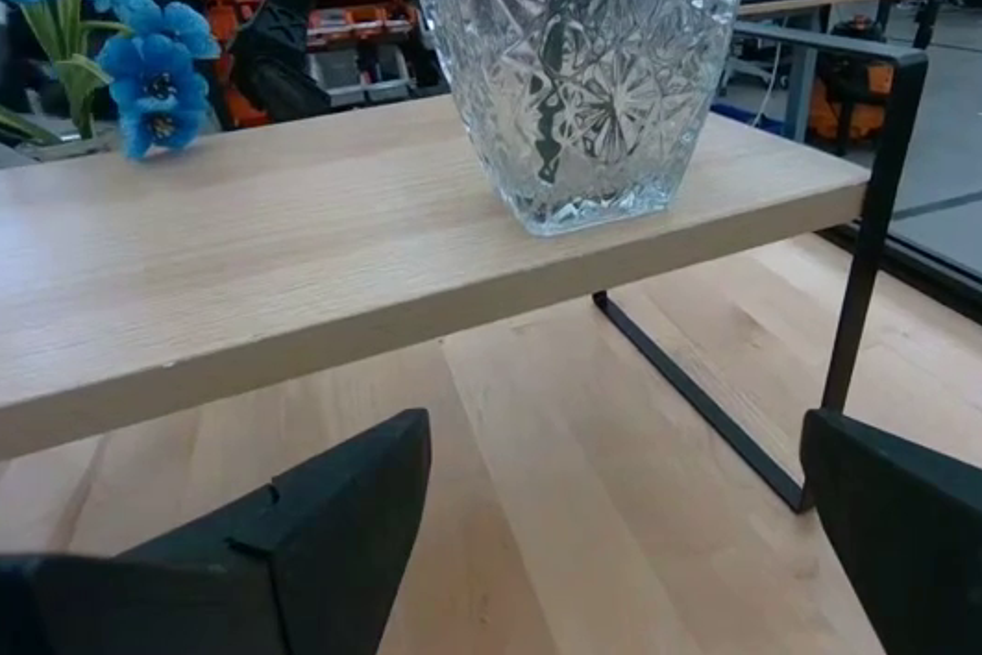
**Question:** Please say which way the blue blossom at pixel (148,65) must be moved horizontally for it to be centred in this photo.
A: left
B: right
**Answer:** B

**Question:** Horizontal position check: is the vase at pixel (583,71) right or left of the blue blossom in the image?
A: left
B: right
**Answer:** B

**Question:** Would you say the vase is closer to the viewer than the blue blossom, or farther from the viewer?
A: farther
B: closer
**Answer:** B

